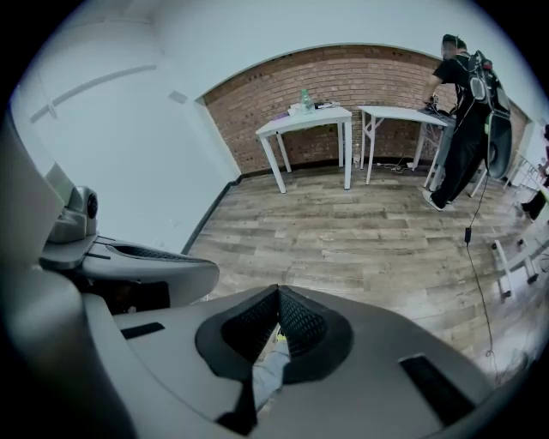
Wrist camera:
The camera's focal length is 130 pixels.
[request] Camera distance of the white table near [304, 119]? Measure in meters.
[reply] 0.84 m.
[request] From the viewpoint of this shot, is pixel [394, 211] under 0.6 m away? True or false?
[reply] False.
[request] Need the closer of pixel [186, 142] and pixel [201, 270] to the camera.
[reply] Pixel [201, 270].
